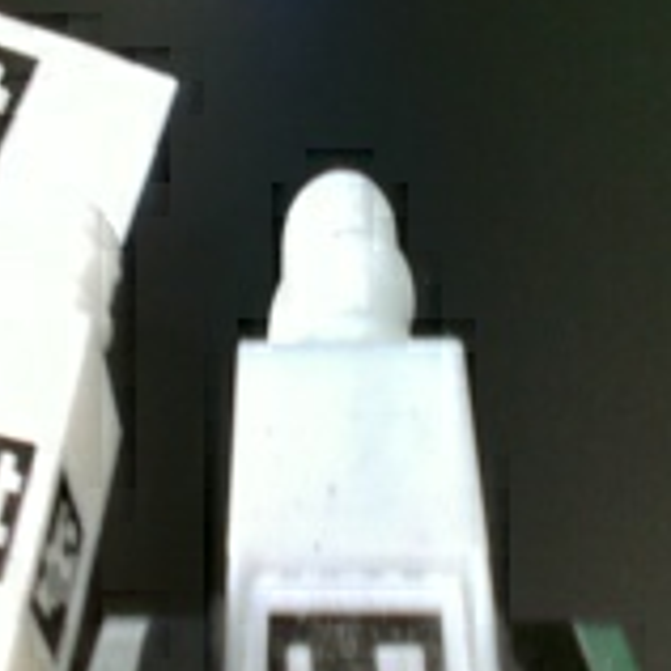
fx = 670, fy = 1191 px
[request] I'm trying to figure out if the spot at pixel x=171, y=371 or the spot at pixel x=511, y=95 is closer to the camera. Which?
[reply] The spot at pixel x=171, y=371
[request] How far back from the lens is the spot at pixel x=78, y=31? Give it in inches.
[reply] Around 9.8 in
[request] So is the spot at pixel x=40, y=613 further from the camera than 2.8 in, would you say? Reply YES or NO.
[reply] YES
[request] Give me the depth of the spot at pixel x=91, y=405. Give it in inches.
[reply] Around 6.6 in
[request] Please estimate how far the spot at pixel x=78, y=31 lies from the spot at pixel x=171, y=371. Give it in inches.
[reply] Around 3.9 in
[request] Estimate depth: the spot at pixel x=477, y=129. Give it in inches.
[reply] Around 9.4 in
